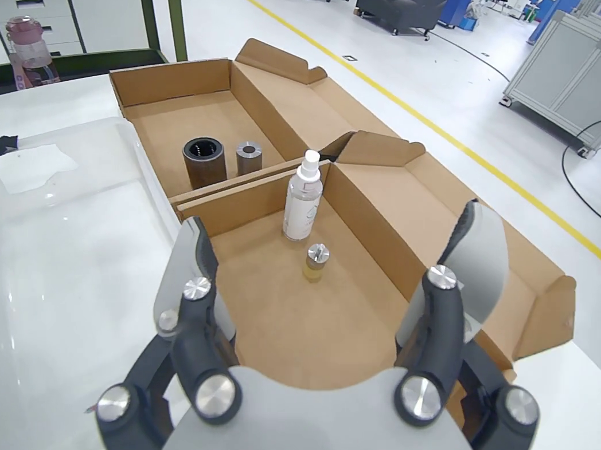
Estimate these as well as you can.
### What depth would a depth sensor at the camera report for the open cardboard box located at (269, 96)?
480 mm.

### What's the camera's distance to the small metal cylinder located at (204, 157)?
350 mm.

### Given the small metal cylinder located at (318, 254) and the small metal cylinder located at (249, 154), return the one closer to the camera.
The small metal cylinder located at (318, 254).

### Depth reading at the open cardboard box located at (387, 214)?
360 mm.

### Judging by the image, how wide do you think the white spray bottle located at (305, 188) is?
38 mm.

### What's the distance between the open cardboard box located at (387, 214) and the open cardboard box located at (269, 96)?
300 mm.

